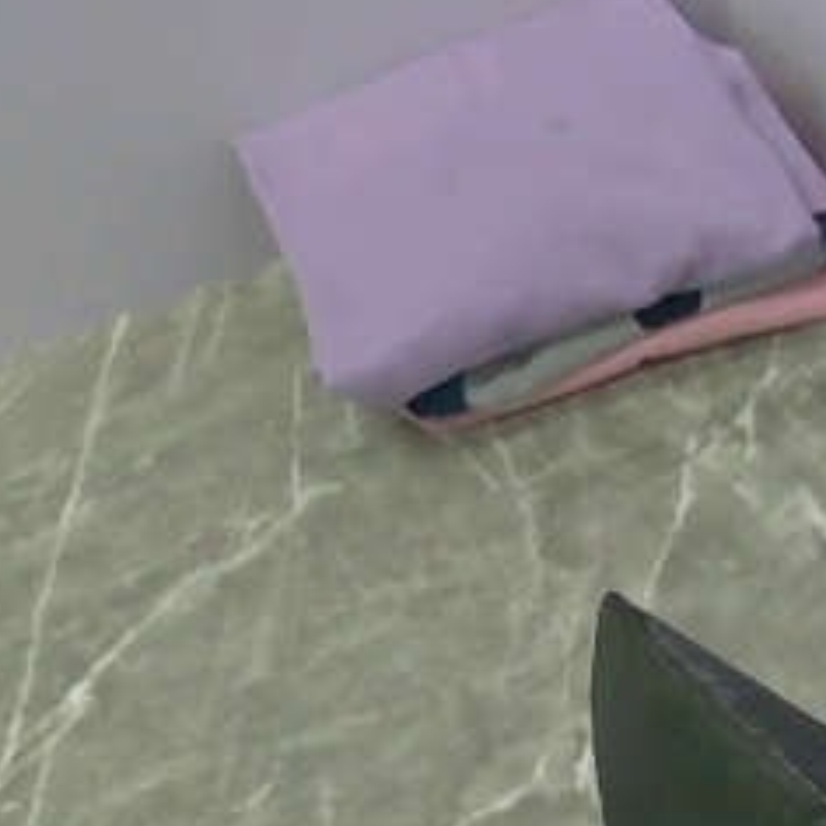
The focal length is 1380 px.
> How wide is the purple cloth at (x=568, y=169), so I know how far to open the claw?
21.5 cm.
